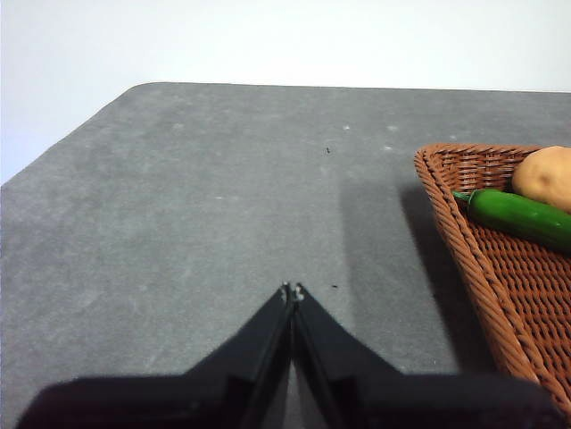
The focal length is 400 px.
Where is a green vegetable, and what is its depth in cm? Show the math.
Pixel: (512, 214)
Opposite edges: (508, 233), (521, 195)
Span in pixels = √((521 − 508)² + (233 − 195)²) = 40 px
Actual span ≈ 3.2 cm
Depth = focal length × actual span / span in pixels = 400 × 3.2 / 40 = 32.0 cm
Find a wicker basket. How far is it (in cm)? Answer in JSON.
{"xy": [518, 281], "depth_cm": 28.5}
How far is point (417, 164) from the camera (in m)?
0.34
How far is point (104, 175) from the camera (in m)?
0.44
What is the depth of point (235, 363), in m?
0.08
